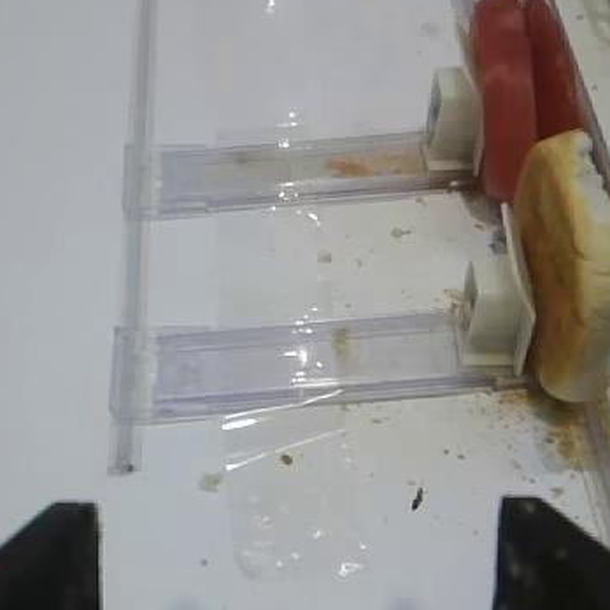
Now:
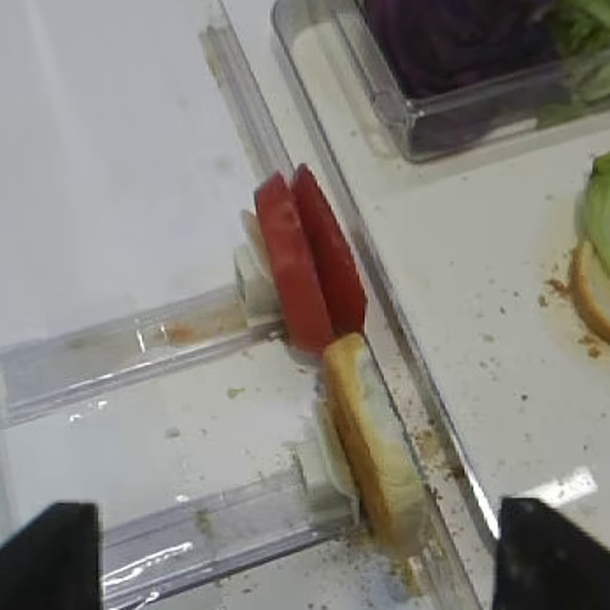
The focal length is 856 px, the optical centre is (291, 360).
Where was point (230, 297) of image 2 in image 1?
[413, 144]
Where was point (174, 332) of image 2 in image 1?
[347, 166]
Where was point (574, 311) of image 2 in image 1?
out of view
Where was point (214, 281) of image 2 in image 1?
[398, 127]
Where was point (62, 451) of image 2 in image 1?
[205, 252]
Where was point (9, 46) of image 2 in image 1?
out of view
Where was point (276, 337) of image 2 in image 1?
[456, 188]
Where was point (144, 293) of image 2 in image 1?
[323, 126]
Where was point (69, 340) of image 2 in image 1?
[235, 155]
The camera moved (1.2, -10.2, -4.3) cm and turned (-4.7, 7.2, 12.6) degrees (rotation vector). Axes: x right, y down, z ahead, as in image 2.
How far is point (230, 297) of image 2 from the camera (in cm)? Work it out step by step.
Match in image 1: (413, 144)
Lens distortion: small
Without the rotation = (413, 144) rotated by (4.7, -7.2, -12.6) degrees = (249, 60)
Disparity in y = 60 − 297 = -237 px
Pixels from centre = 60 − 360 = -300 px
Depth = (focal length × move down − pixels from centre × move ahead) / disparity = (856 × (-10.2) − (-300) × (-4.3)) / (-237) = (-8731.2 − 1290) / (-237) = -10021.2 / (-237) = 42.3 cm
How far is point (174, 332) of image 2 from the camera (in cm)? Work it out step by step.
Match in image 1: (347, 166)
Lens distortion: small
Without the rotation = (347, 166) rotated by (4.7, -7.2, -12.6) degrees = (187, 95)
Disparity in y = 95 − 332 = -237 px
Pixels from centre = 95 − 360 = -265 px
Depth = (focal length × move down − pixels from centre × move ahead) / disparity = (856 × (-10.2) − (-265) × (-4.3)) / (-237) = (-8731.2 − 1139.5) / (-237) = -9870.7 / (-237) = 41.6 cm
